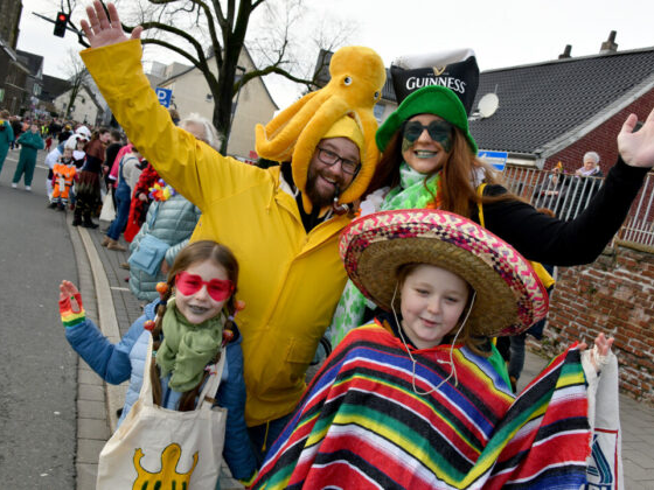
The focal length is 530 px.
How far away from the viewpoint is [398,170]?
95.6 inches

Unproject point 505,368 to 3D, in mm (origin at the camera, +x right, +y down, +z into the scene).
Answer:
(681, 471, 2004)

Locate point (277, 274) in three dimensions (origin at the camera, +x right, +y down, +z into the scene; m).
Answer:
(-0.22, 0.13, 2.33)

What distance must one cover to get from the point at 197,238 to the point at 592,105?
60.1 ft

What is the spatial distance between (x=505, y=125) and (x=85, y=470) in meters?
18.5

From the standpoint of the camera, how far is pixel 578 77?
19.5 meters

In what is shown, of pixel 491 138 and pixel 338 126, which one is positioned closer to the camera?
pixel 338 126

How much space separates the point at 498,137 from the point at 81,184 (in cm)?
1360

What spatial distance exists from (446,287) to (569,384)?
1.60ft

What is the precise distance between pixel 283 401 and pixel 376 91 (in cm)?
159

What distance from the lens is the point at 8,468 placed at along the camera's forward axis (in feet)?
9.47

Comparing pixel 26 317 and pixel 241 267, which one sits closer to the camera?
pixel 241 267

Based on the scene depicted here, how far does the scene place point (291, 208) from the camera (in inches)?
93.5

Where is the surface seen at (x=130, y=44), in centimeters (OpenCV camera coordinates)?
(-76, -77, 205)

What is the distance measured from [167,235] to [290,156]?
76.2 inches

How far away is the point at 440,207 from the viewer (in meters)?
2.01

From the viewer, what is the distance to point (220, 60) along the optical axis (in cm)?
1841

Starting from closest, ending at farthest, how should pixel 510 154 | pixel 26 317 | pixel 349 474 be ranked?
pixel 349 474
pixel 26 317
pixel 510 154

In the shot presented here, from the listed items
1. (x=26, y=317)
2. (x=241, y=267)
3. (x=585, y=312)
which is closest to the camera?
(x=241, y=267)

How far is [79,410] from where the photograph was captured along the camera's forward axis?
3715 millimetres

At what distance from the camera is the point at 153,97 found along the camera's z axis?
2.14 m

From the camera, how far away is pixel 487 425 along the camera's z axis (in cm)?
174

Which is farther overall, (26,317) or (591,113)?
(591,113)
